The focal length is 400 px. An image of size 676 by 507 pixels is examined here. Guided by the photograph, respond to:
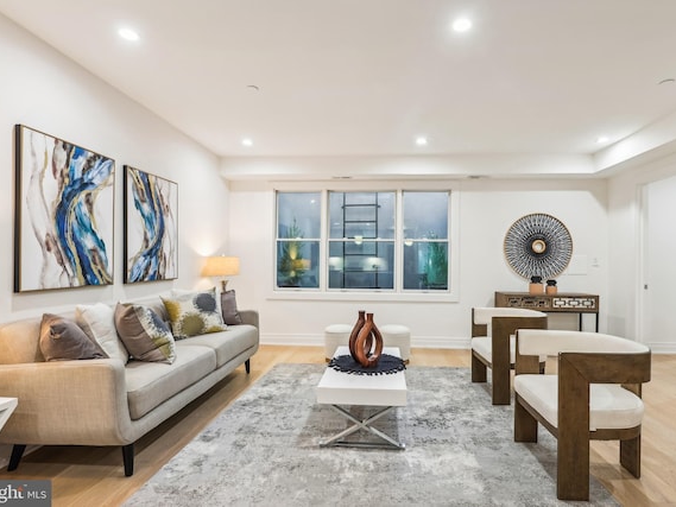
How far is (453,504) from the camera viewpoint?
76.8 inches

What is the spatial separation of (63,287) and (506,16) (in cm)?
332

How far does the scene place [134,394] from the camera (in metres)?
2.31

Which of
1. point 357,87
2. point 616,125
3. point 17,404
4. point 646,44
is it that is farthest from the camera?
point 616,125

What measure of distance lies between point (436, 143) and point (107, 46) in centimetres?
335

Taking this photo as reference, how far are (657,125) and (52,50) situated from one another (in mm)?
5218

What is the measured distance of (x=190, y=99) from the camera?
3545mm

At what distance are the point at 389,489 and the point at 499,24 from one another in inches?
106

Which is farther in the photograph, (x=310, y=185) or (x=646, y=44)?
(x=310, y=185)

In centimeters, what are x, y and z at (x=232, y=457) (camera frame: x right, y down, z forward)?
(-64, 124, 244)

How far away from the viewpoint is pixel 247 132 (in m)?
4.42

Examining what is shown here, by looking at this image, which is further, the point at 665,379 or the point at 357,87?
the point at 665,379

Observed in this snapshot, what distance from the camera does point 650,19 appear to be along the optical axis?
223 cm

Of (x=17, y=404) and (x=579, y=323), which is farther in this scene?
(x=579, y=323)

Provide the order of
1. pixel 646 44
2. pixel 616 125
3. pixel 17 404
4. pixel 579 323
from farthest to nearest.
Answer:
pixel 579 323 → pixel 616 125 → pixel 646 44 → pixel 17 404

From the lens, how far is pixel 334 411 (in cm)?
316

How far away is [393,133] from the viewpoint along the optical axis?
4.36 metres

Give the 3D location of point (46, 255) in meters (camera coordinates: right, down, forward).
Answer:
(-1.91, 0.02, 2.67)

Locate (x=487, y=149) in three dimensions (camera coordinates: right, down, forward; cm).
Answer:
(187, -130, 490)

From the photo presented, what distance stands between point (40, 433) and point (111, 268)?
1454 millimetres

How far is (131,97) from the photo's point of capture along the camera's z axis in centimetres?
355

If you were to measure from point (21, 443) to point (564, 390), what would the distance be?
286 cm

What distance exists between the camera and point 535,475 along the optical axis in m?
2.21
